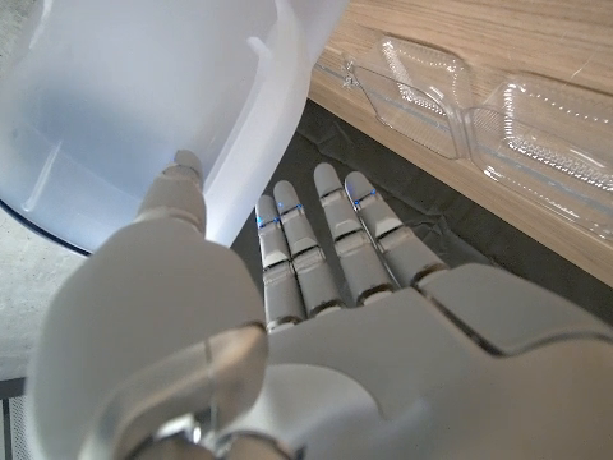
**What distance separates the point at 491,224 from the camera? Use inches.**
23.4 inches

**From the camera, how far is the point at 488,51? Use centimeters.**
24.6 centimeters

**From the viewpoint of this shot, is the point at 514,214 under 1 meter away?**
yep

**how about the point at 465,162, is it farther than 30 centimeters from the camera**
yep

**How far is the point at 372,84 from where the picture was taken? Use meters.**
0.456 meters

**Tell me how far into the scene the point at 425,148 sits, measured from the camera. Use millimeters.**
545 millimeters

